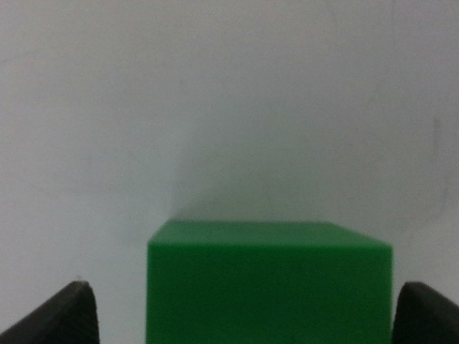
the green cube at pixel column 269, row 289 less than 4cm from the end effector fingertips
Yes
